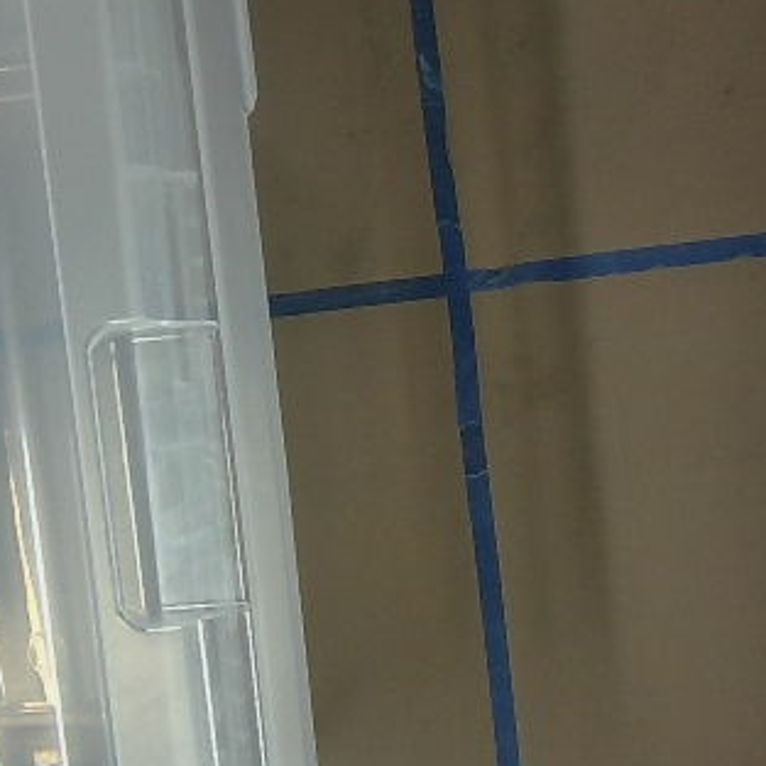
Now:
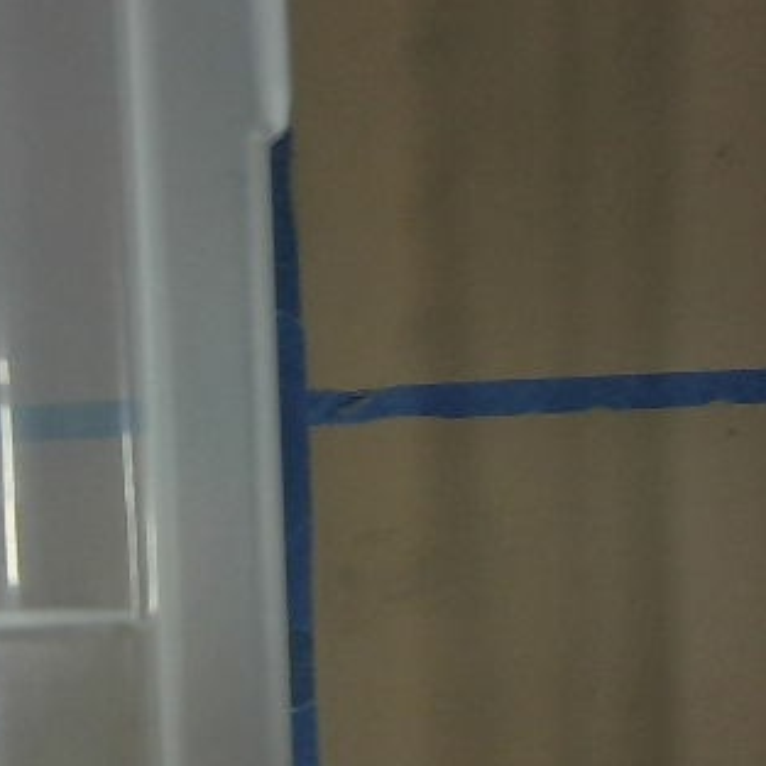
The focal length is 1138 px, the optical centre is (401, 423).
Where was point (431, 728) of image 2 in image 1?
[563, 486]
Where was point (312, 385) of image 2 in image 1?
[469, 266]
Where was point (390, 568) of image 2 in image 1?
[528, 382]
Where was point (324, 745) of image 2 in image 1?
[493, 499]
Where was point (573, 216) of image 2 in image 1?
[632, 142]
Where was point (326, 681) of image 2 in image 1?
[492, 458]
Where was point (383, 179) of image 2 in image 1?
[506, 130]
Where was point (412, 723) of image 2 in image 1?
[550, 483]
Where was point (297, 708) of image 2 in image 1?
[474, 476]
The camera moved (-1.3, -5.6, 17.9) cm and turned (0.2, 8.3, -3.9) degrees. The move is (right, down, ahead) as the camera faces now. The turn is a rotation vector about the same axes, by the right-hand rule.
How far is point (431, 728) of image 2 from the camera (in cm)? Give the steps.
Match in image 1: (563, 486)
Lens distortion: small
Corrected for the turn = (563, 486) rotated by (-0.2, -8.3, 3.9) degrees = (392, 495)
Disparity in y = 495 - 728 = -233 px
Pixels from centre = 495 - 423 = 72 px
Depth = (focal length * move down - pixels from centre * move ahead) / disparity = (1138 * (-5.6) - 72 * 17.9) / (-233) = (-6372.8 - 1288.8) / (-233) = -7661.6 / (-233) = 32.9 cm
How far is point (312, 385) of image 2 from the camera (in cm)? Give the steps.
Match in image 1: (469, 266)
Lens distortion: small
Corrected for the turn = (469, 266) rotated by (-0.2, -8.3, 3.9) degrees = (314, 269)
Disparity in y = 269 - 385 = -116 px
Pixels from centre = 269 - 423 = -154 px
Depth = (focal length * move down - pixels from centre * move ahead) / disparity = (1138 * (-5.6) - (-154) * 17.9) / (-116) = (-6372.8 - (-2756.6)) / (-116) = -3616.2 / (-116) = 31.2 cm
